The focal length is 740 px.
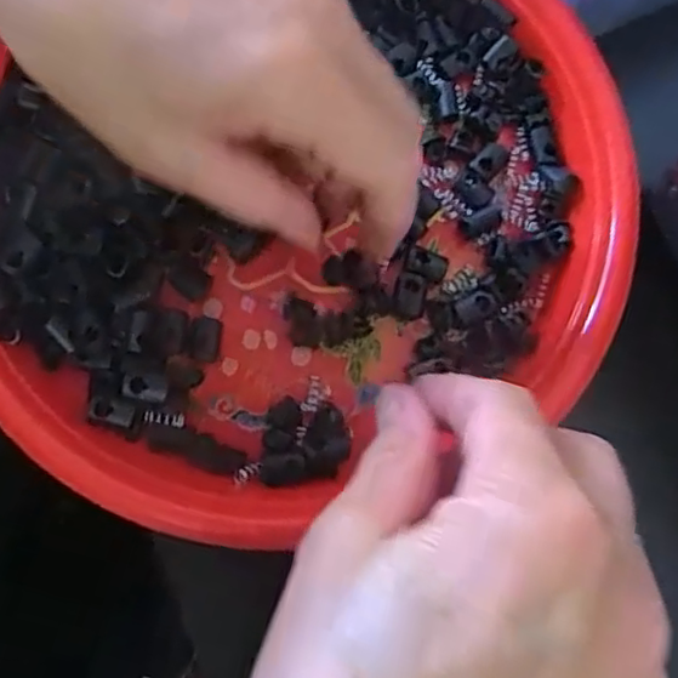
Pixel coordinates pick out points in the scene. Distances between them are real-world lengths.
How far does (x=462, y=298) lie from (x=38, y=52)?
0.528 feet

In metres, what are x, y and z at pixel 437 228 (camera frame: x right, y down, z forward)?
(0.036, -0.043, 0.277)

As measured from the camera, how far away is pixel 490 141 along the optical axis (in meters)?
0.274

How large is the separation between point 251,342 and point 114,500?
0.224 feet

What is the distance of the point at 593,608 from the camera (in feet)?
0.479

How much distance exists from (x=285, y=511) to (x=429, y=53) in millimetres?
175

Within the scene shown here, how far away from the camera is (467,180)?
27.3cm

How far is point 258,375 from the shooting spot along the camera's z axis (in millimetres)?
264

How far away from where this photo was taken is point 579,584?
0.147 metres

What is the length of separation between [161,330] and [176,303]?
0.011m

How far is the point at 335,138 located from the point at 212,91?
0.035 metres

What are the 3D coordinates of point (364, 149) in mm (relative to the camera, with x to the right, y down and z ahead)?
(7, -52, 197)

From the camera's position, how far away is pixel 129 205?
0.837 feet

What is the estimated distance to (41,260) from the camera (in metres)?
0.249

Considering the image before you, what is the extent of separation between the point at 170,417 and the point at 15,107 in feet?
0.405

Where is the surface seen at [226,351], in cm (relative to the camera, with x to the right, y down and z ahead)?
(-4.0, 0.2, 26.4)

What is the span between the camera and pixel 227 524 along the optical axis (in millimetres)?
236

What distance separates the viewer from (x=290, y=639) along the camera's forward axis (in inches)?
6.03
